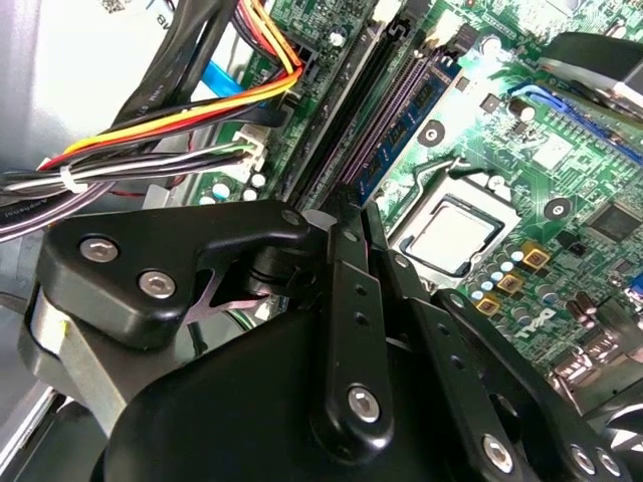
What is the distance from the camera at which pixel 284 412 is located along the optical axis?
0.066m

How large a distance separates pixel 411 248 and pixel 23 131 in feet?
0.656

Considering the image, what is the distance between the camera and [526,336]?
237 mm

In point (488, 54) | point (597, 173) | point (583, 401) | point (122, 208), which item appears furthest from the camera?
point (583, 401)

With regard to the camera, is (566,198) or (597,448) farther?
(566,198)

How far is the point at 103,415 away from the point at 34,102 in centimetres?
18.0

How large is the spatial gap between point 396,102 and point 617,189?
0.114 meters

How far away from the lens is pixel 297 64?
0.430 feet

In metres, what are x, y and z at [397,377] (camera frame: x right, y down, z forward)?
(0.016, 0.030, 0.085)

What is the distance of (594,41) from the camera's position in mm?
108

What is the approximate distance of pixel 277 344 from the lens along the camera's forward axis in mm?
78

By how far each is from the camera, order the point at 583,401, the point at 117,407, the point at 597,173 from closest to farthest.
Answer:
the point at 117,407, the point at 597,173, the point at 583,401

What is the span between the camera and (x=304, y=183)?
0.179 metres

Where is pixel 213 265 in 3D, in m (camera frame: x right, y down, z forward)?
(-0.026, 0.007, 0.096)

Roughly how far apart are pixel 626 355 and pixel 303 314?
22.6 cm

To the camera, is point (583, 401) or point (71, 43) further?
point (583, 401)

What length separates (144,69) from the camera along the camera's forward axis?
17.5cm

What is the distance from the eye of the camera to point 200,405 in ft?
0.197

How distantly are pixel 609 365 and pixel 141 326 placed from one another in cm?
26.7

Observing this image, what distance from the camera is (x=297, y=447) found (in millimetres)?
61

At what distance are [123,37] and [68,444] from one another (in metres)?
0.210

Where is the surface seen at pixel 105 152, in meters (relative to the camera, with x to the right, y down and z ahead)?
(-0.068, -0.027, 0.125)

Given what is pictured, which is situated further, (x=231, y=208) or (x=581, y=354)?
(x=581, y=354)
